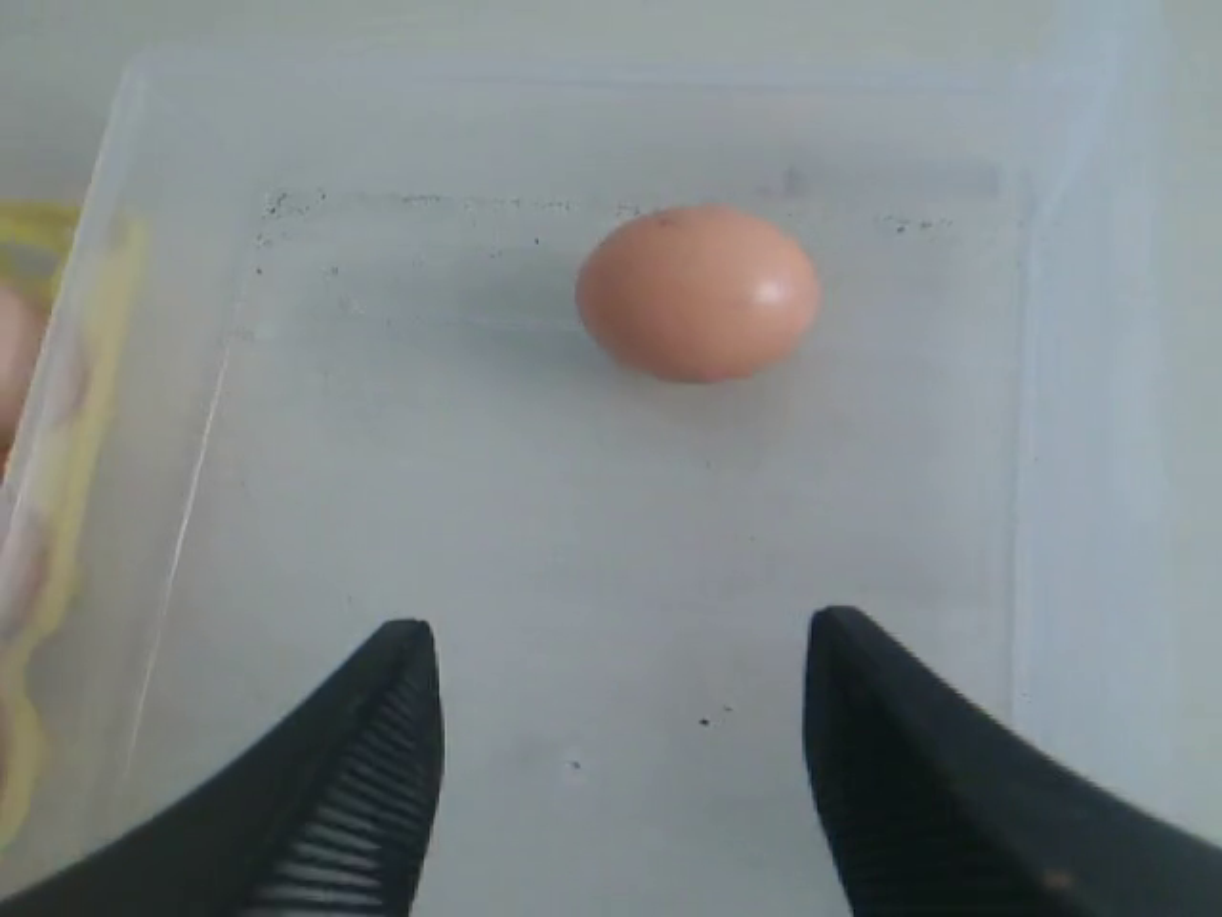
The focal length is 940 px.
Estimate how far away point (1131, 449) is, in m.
0.233
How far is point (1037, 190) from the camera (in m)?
0.253
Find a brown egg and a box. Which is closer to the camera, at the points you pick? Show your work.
Brown egg: at (694, 295), depth ≈ 20.7 cm
Box: at (371, 425), depth ≈ 26.7 cm
Depths: 20.7 < 26.7
Closer to the camera: brown egg
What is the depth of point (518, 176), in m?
0.261
